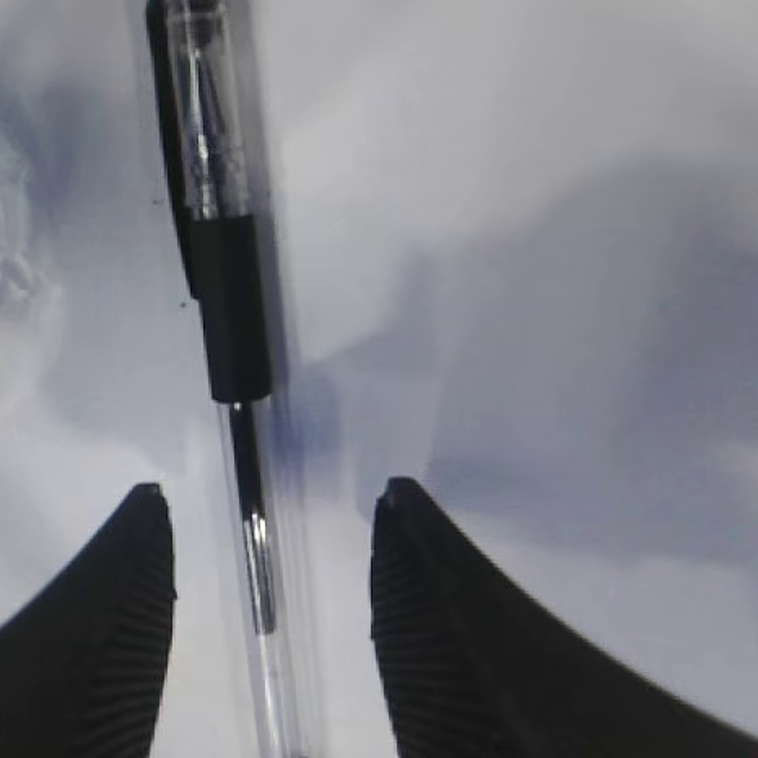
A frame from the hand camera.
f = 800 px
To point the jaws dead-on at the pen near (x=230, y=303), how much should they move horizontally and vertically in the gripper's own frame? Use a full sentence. In the gripper frame, pointing the fingers straight at the pen near (x=230, y=303) calls for a shift of 0.2 inches to the left and 1.0 inches up.
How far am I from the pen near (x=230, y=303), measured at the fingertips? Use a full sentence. The pen near (x=230, y=303) sits 1.2 inches from the gripper's fingertips.
